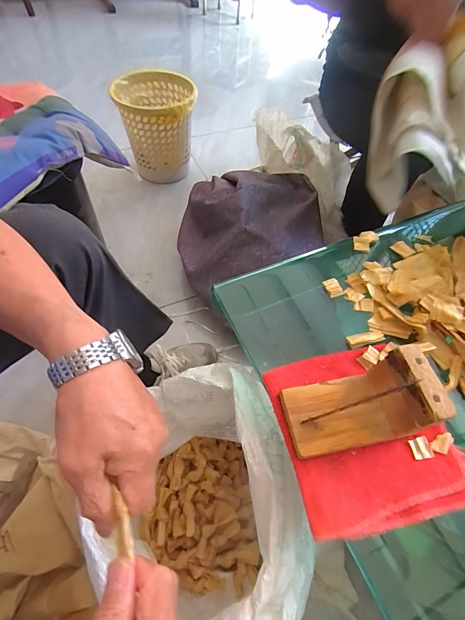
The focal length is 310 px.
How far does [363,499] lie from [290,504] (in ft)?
0.27

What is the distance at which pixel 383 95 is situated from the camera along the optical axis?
0.55 m

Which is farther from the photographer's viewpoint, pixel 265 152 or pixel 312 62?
pixel 312 62

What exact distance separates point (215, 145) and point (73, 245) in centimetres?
110.3

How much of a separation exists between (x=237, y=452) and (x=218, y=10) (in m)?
2.31

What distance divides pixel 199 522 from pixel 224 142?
4.205 feet

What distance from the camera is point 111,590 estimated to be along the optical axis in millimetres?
197

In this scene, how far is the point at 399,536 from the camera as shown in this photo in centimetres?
48.5

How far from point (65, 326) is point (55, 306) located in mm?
22

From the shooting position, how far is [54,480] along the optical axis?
0.57 metres

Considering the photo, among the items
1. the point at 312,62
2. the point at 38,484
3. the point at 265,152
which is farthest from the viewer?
the point at 312,62

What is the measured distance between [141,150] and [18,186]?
24.51 inches

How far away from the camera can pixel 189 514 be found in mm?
501

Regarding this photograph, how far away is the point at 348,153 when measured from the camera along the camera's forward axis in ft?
3.20

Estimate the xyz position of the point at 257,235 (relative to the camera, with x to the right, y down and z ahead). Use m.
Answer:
(0.057, -0.172, 0.723)

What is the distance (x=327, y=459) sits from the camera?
27.8 centimetres

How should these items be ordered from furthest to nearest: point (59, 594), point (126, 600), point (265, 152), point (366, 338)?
point (265, 152) → point (59, 594) → point (366, 338) → point (126, 600)

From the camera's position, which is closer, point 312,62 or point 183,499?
point 183,499

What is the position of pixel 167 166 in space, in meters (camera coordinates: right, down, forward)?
(-0.224, -0.492, 1.076)

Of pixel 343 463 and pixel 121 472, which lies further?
pixel 343 463

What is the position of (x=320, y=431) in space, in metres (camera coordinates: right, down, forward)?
(0.078, 0.107, 0.279)

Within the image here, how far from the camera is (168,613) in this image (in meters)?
0.19

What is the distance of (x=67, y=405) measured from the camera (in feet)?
0.72
